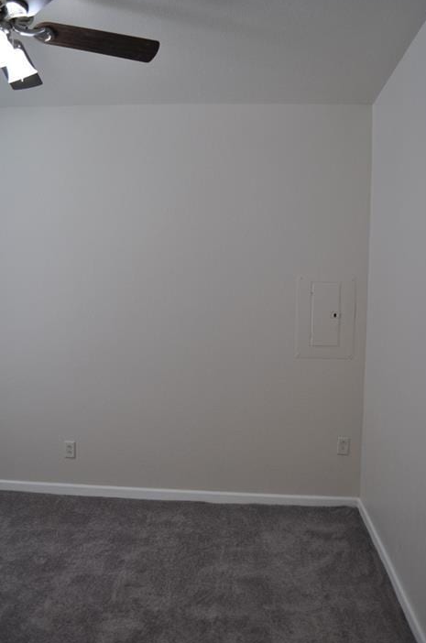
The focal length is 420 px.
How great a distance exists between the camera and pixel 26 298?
2800mm

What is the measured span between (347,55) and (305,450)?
2.20 meters

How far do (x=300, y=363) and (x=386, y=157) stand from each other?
50.3 inches

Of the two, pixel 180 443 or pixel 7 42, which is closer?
pixel 7 42

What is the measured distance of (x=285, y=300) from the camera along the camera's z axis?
2.65 m

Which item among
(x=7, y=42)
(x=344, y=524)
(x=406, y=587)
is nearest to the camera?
(x=7, y=42)

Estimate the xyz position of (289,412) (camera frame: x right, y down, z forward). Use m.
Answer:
(0.48, 0.57, 2.69)

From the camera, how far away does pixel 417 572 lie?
1733 millimetres

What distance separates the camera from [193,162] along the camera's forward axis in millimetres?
2631

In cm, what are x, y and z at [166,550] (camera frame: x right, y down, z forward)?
(-24, 120, 225)

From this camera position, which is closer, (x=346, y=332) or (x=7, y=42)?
(x=7, y=42)

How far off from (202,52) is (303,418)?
2.11m

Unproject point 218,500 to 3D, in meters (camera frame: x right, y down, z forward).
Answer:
(0.04, 1.15, 2.75)

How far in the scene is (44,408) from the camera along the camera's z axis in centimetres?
284

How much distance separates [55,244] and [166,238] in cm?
73

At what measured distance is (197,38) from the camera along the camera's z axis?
1860 mm

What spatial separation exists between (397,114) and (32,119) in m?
2.19

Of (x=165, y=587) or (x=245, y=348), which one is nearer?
(x=165, y=587)

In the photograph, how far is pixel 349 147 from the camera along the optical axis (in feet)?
8.34

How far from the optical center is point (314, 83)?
7.45ft

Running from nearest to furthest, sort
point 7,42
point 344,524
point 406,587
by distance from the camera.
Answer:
1. point 7,42
2. point 406,587
3. point 344,524

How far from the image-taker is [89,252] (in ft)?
8.95

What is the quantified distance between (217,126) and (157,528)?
95.3 inches
